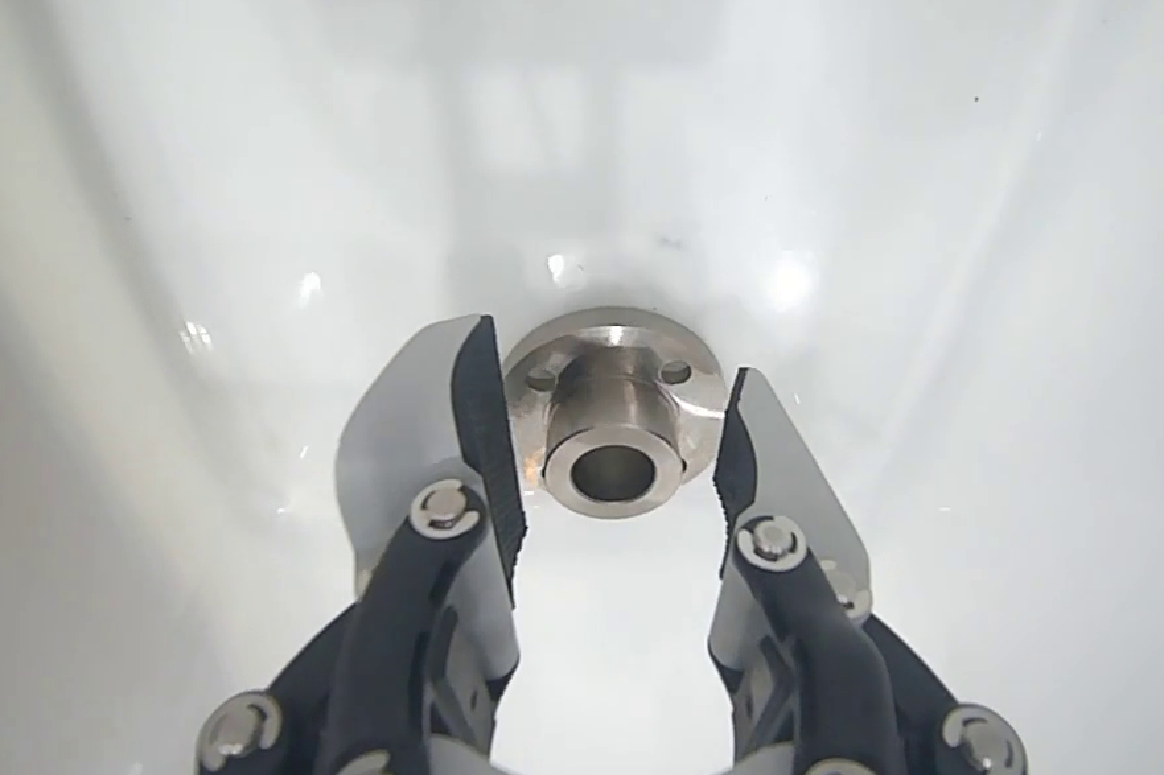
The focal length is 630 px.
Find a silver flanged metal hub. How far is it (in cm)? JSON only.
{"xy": [611, 420], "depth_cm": 12.8}
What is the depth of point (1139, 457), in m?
0.18
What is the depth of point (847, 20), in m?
0.10
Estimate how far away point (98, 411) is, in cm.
15.0
